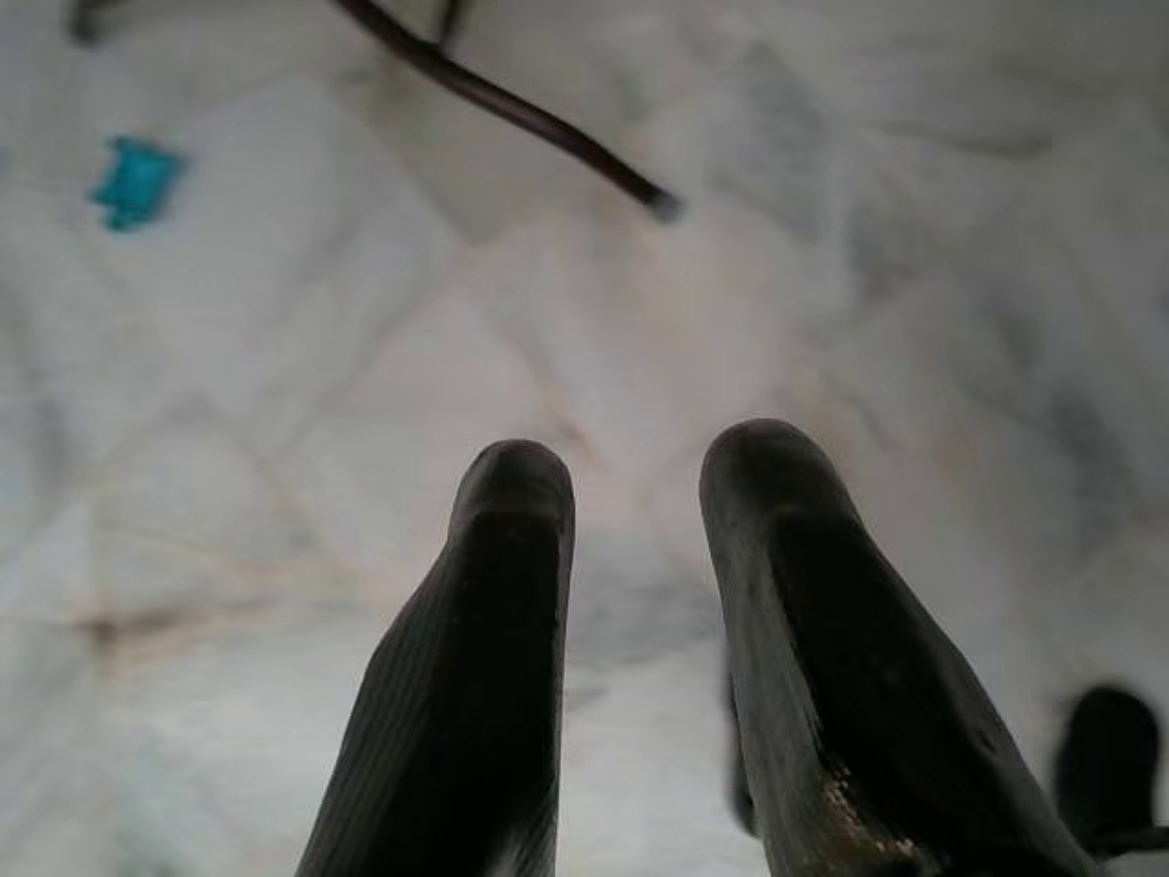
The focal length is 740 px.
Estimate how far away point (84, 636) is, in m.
0.74
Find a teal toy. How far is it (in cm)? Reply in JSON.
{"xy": [136, 187], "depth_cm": 76.3}
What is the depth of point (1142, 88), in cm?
77.2
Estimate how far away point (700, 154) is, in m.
0.73
